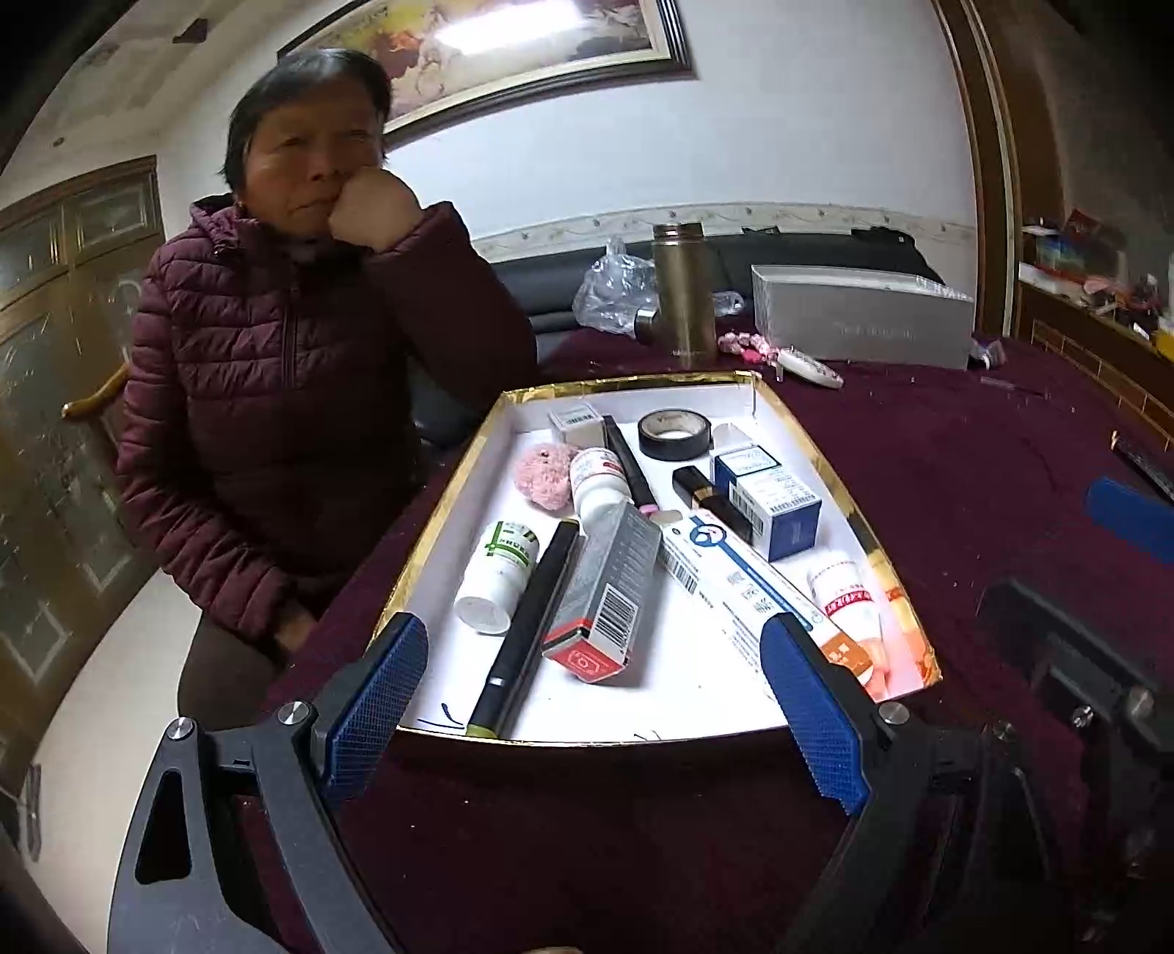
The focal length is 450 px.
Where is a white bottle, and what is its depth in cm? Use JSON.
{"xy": [500, 577], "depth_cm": 21.0}
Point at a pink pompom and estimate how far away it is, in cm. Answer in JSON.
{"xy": [545, 475], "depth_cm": 29.3}
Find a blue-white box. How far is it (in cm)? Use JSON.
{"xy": [778, 503], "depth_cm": 22.1}
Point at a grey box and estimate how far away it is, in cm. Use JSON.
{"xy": [610, 588], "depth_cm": 19.0}
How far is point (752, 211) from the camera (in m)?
1.36
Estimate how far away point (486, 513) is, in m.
0.30
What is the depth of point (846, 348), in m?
0.46
